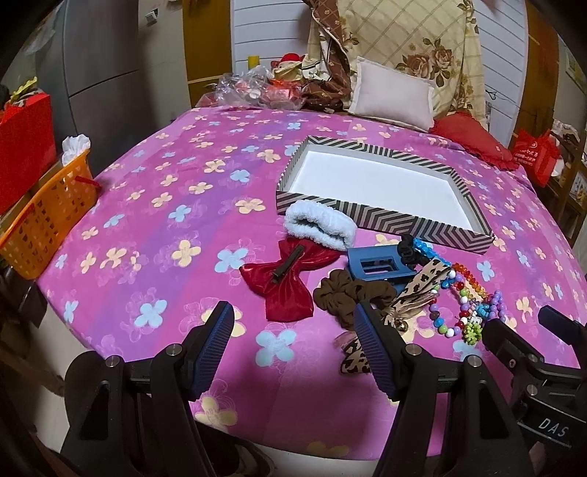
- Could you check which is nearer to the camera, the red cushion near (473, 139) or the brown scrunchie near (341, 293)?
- I'd say the brown scrunchie.
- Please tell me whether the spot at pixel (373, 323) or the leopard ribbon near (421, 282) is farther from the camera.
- The leopard ribbon near (421, 282), I'd say.
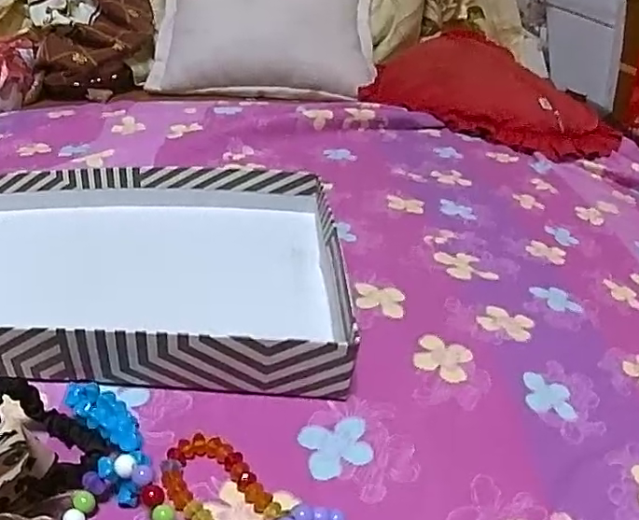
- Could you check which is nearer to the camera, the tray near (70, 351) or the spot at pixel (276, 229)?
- I'd say the tray near (70, 351).
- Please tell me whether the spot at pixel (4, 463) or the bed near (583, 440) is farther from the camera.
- The bed near (583, 440), I'd say.
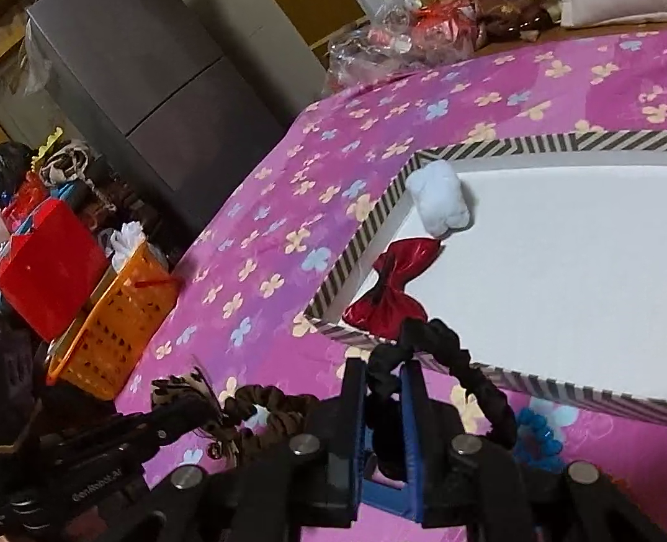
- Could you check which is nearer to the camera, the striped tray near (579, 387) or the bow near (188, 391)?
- I'd say the striped tray.
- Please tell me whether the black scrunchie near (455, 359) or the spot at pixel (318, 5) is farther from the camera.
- The spot at pixel (318, 5), I'd say.
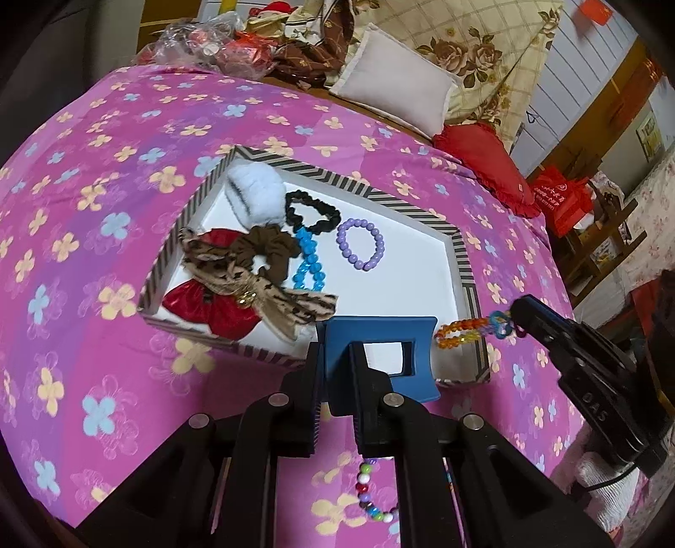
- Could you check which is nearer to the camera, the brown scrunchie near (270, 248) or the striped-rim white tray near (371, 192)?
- I'd say the brown scrunchie.
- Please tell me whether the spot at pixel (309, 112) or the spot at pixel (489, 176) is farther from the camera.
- The spot at pixel (489, 176), I'd say.
